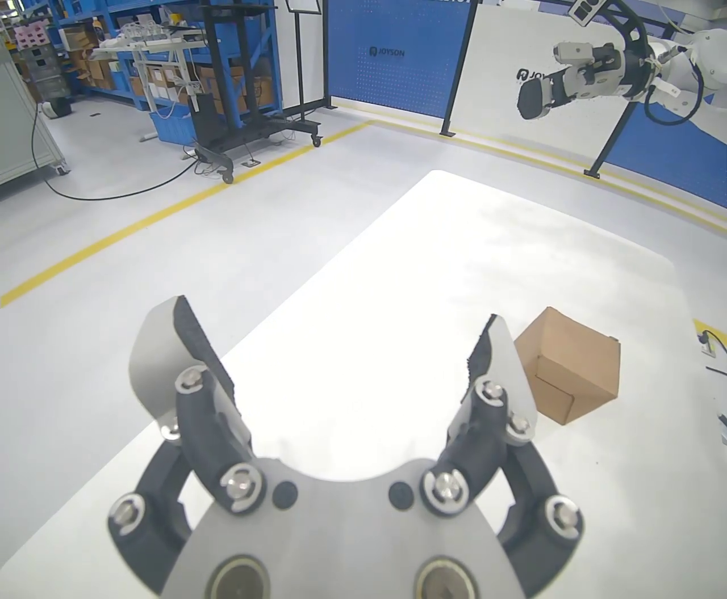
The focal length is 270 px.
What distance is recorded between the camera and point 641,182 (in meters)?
2.178

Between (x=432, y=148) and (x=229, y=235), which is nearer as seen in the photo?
(x=229, y=235)

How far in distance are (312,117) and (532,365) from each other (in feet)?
11.816

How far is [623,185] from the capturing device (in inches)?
87.62

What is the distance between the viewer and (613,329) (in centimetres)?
40.1

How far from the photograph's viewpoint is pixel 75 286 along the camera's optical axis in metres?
1.209

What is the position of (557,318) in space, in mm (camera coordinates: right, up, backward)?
(236, -16, -298)

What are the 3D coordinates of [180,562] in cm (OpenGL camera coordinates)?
(-3.2, -4.9, -4.8)

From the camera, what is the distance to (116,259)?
1.343 metres

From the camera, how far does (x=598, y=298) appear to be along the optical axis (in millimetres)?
445

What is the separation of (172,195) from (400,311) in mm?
2006

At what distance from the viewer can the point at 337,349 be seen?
340mm

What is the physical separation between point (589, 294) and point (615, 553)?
0.380 m

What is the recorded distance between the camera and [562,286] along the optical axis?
455mm

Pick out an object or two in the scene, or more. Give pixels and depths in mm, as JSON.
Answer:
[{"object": "carton", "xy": [571, 363], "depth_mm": 260}]

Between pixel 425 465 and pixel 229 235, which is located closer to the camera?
pixel 425 465

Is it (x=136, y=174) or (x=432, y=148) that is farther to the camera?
(x=432, y=148)

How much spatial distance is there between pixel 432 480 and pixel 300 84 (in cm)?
338.8
